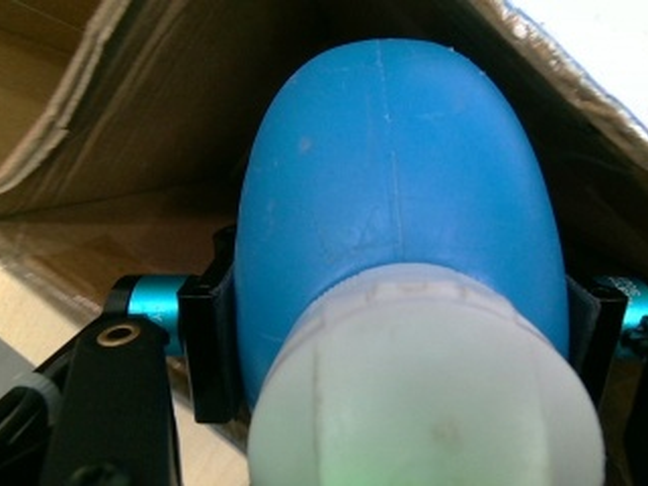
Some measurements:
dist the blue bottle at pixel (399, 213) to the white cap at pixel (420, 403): 0.033 metres
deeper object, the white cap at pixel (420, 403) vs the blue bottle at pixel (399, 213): the blue bottle
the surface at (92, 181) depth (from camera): 0.117 metres
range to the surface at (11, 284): 0.305 metres
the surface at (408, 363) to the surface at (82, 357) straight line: 0.049 metres
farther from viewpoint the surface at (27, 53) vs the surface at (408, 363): the surface at (27, 53)
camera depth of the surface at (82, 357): 0.068 metres
